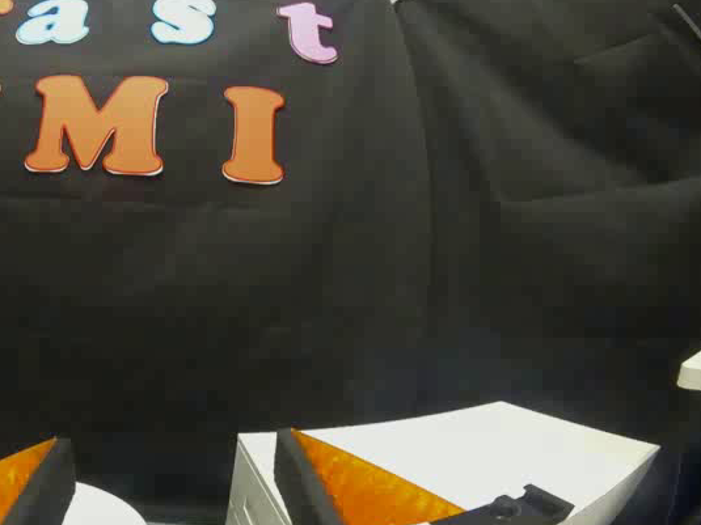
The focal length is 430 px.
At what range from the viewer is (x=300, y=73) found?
1181mm

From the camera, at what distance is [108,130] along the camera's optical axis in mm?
962

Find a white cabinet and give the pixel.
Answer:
(467,457)

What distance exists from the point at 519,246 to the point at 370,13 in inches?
39.59

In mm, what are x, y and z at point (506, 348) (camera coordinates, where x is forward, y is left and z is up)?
(1131, -456, -258)

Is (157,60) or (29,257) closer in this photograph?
(29,257)

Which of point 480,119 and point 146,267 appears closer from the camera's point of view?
point 146,267

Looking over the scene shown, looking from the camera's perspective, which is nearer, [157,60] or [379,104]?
[157,60]

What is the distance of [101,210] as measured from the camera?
95.5 cm

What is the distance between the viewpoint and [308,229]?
3.819ft

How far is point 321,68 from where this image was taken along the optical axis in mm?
1210

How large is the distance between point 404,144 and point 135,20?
93.1 cm

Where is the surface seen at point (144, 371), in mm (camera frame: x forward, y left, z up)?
(998, 522, -336)

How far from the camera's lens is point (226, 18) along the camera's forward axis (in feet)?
3.625

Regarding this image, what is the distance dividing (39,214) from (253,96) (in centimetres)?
70.9

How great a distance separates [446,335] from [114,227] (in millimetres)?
1010

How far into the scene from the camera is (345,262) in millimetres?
1204

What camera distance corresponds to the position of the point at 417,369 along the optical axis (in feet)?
4.254
